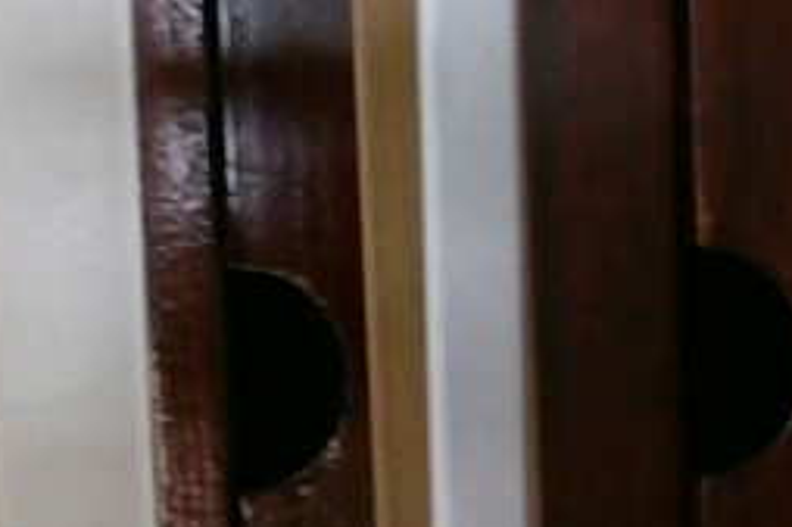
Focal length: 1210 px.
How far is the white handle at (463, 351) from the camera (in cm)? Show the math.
Actual size ~ 1.5 cm
Edge pixels: (427, 353), (527, 350)
Apparent size = sqrt((527 - 427)**2 + (353 - 350)**2) = 100 px
Distance = focal length * actual size / apparent size = 1210 * 1.5 / 100 = 18.1 cm
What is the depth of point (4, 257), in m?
0.207
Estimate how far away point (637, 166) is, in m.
0.205
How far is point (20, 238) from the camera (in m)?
0.207
